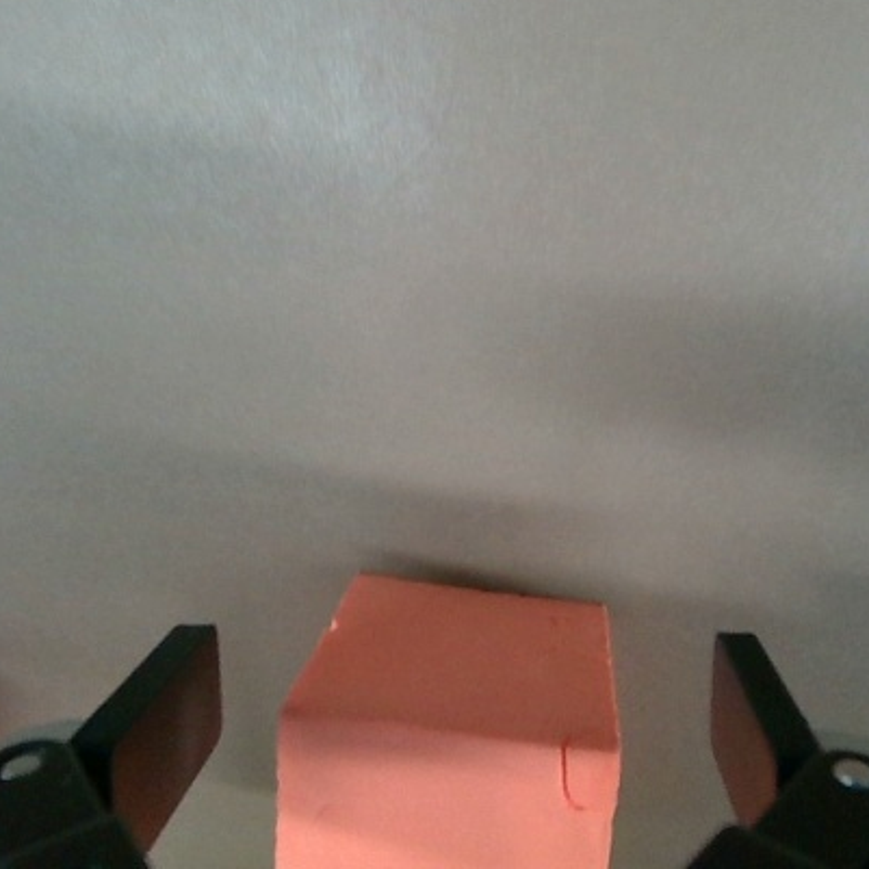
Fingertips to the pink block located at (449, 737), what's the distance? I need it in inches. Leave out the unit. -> 0.9
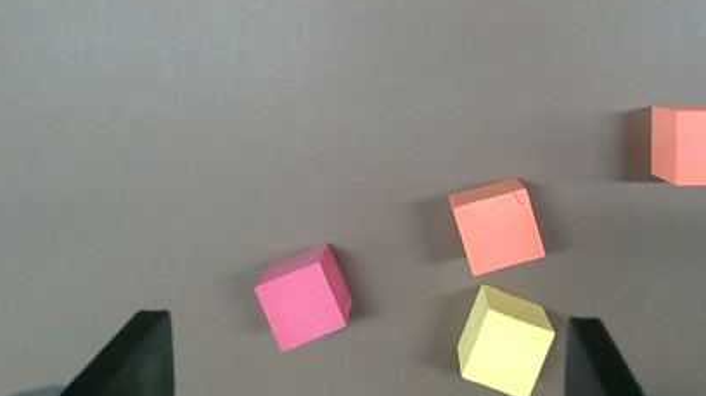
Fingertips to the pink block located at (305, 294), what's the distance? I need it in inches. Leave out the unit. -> 16.2
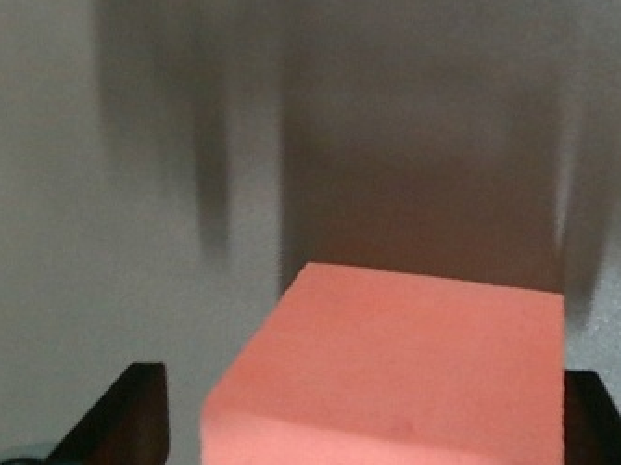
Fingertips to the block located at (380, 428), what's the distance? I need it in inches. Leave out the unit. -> 1.9
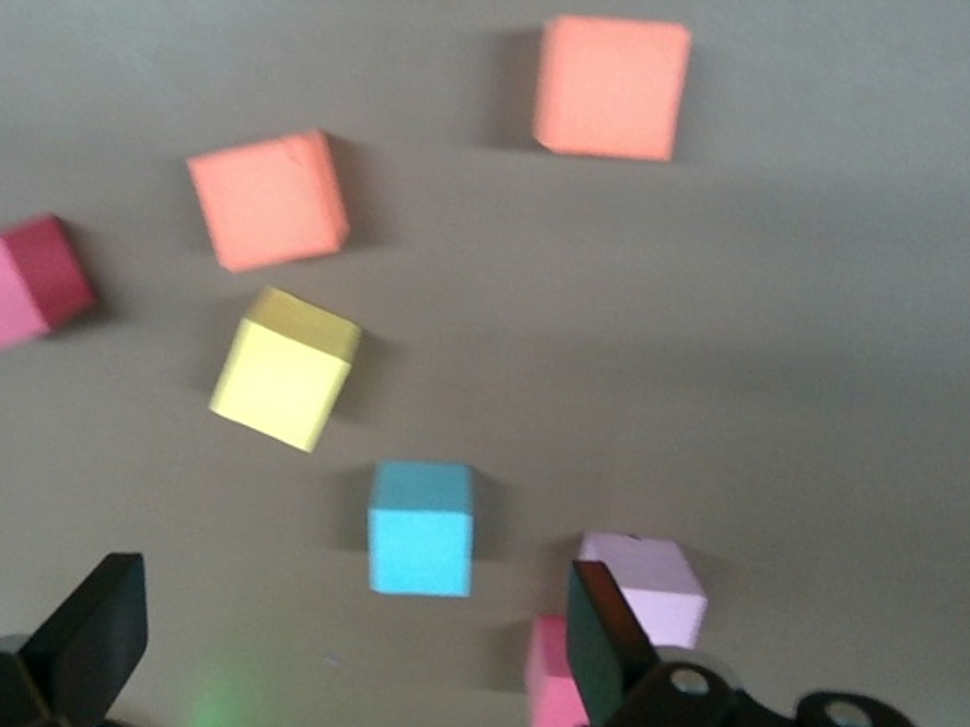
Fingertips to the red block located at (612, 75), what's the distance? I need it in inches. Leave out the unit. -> 11.0
